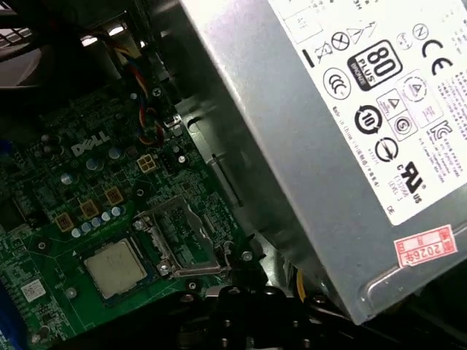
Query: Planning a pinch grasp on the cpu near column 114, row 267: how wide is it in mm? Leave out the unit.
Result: 33
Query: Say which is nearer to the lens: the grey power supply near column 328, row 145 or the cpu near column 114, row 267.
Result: grey power supply
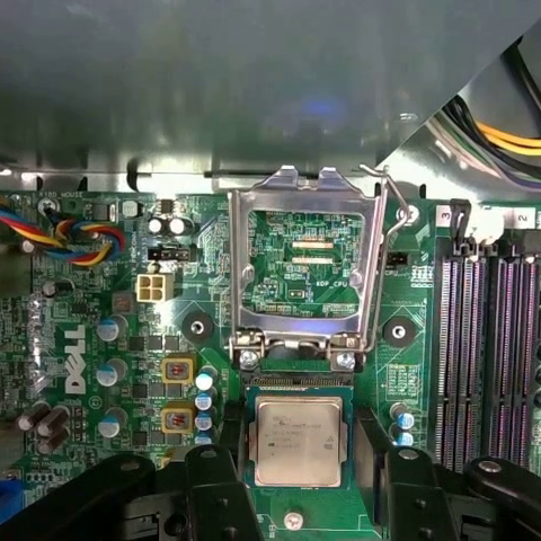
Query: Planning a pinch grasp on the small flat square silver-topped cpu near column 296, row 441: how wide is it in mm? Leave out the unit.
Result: 32
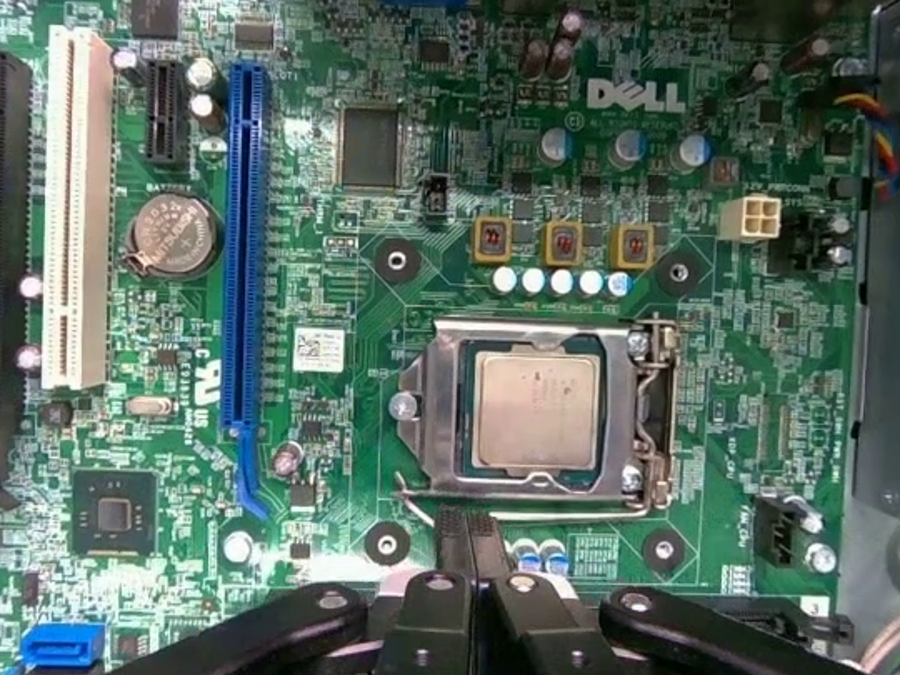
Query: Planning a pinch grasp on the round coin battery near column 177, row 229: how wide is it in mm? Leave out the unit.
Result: 23
